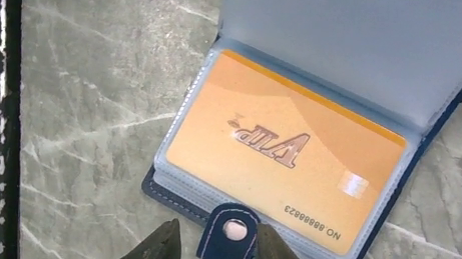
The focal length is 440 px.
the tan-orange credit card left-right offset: right 3.2 centimetres
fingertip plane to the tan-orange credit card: 4.0 centimetres
